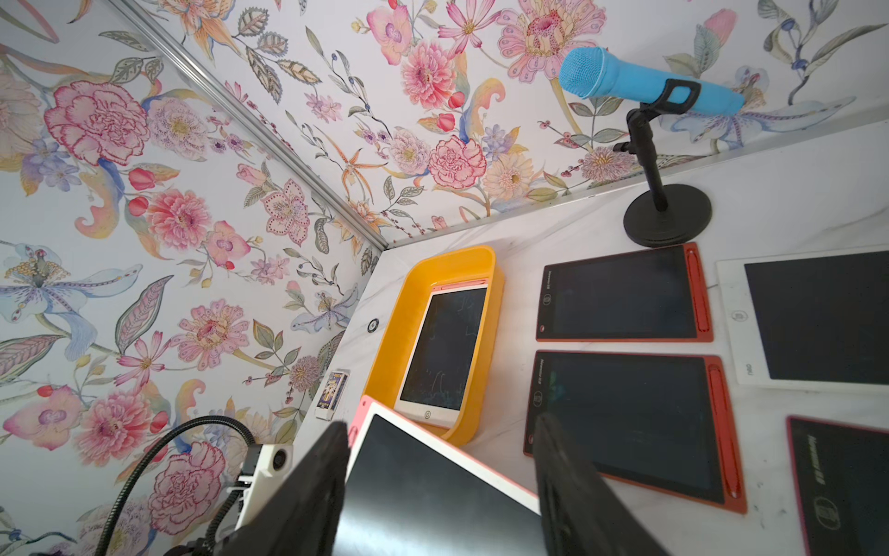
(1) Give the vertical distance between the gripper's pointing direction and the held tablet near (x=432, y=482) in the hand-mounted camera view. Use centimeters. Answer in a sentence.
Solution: The vertical component of the held tablet near (x=432, y=482)'s offset from the gripper axis, in the wrist image, is 19.7 cm down.
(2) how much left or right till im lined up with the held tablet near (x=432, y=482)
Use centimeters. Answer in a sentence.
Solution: With respect to the gripper tips, the lateral displacement of the held tablet near (x=432, y=482) is 0.3 cm left.
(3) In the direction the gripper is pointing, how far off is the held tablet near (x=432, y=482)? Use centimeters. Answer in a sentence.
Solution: The axial distance from the jaws to the held tablet near (x=432, y=482) is 10.6 cm.
